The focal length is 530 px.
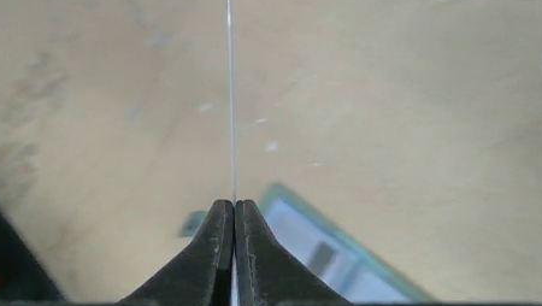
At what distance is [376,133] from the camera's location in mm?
334

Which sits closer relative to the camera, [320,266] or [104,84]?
[320,266]

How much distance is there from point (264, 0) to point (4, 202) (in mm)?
365

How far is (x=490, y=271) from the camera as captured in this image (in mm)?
290

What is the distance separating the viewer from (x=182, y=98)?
425 mm

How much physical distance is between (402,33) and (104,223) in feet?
0.978

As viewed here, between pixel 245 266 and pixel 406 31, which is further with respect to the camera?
pixel 406 31

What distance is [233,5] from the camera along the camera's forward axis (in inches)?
16.04

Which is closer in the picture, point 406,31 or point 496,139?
point 496,139

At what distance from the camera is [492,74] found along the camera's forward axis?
30.2 centimetres

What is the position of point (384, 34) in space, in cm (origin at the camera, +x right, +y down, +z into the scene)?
(7.2, -7.5, 33.8)

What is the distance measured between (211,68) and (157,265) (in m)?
0.165

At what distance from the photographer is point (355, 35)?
1.145 ft

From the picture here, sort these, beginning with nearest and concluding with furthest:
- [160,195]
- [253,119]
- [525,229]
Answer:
1. [525,229]
2. [253,119]
3. [160,195]

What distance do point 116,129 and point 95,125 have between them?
0.029 meters

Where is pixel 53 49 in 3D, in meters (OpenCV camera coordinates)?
(-0.226, -0.107, 0.529)

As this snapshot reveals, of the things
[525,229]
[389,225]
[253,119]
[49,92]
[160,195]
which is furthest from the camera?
[49,92]

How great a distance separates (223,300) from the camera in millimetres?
80

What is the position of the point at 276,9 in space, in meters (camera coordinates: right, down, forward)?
(0.003, -0.105, 0.385)

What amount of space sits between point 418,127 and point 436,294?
98 millimetres

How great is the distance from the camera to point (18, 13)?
57.4cm

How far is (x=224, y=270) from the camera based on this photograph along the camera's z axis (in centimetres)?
9.3

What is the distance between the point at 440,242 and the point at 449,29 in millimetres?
126
